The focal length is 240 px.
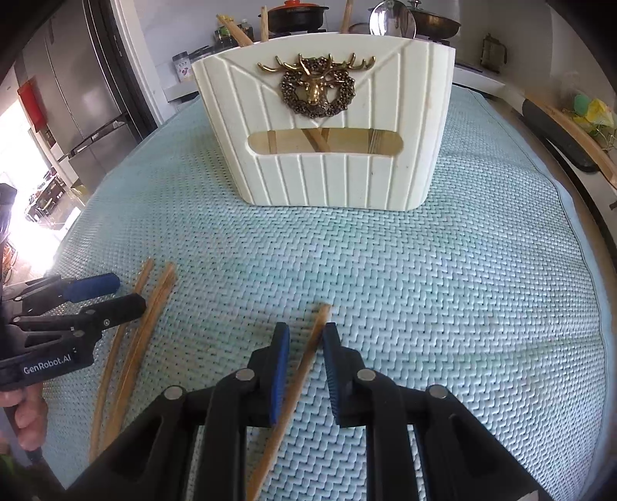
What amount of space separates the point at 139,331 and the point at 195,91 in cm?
75.1

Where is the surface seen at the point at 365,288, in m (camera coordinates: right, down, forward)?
(0.036, 0.013, 0.138)

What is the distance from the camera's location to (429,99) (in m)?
0.089

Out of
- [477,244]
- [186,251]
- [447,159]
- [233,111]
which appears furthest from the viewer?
[447,159]

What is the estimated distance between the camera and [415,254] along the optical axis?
0.145m

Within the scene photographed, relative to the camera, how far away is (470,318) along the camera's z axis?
0.118 m

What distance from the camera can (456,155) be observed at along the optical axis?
0.200 m

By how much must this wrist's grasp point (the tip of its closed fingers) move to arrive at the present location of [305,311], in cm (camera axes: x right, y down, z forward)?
(-0.1, -1.0, 0.6)

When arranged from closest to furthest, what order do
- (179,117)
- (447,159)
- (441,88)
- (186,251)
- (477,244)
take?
(441,88), (477,244), (186,251), (447,159), (179,117)

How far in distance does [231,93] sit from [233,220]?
0.342ft

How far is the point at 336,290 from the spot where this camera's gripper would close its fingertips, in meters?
0.030

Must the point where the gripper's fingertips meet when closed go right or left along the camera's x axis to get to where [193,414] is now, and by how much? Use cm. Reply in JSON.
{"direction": "left", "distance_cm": 3.8}

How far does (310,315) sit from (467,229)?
135mm

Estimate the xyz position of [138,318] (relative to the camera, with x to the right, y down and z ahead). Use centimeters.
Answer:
(-12.5, 3.9, 14.3)

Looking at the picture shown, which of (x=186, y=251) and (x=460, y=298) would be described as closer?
(x=460, y=298)

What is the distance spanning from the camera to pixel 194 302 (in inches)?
5.80

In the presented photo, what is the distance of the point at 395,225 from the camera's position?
0.161m

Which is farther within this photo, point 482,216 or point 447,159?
point 447,159

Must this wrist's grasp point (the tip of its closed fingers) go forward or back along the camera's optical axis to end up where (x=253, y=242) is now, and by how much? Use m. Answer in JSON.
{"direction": "forward", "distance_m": 0.036}

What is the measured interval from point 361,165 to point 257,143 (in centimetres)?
6.9

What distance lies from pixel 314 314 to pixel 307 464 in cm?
8.5

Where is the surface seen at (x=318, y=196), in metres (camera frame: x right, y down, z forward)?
(0.010, -0.051, 0.168)

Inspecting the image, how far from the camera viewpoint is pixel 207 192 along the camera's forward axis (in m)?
0.216

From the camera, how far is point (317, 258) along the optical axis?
0.153 metres

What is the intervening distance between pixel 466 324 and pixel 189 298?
18.2cm

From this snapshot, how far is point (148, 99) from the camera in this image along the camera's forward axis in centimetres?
49.5

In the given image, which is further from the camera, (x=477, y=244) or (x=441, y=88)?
(x=477, y=244)
